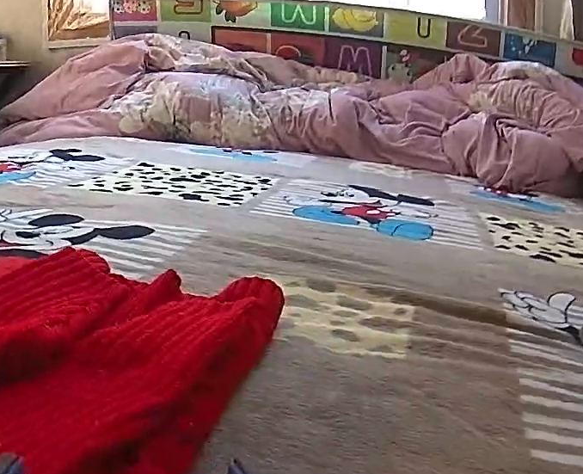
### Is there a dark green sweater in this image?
nope

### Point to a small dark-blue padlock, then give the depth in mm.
not visible

### depth of the cartoon-mouse blanket located at (393, 340)
462 millimetres

### Locate the red knitted sweater and estimate the distance from the camera (mm).
(6, 374), 264 millimetres

### Any crumpled purple duvet in view?
yep

### Is the camera closer to the point at (12, 346) than to the point at (353, 58)?
yep

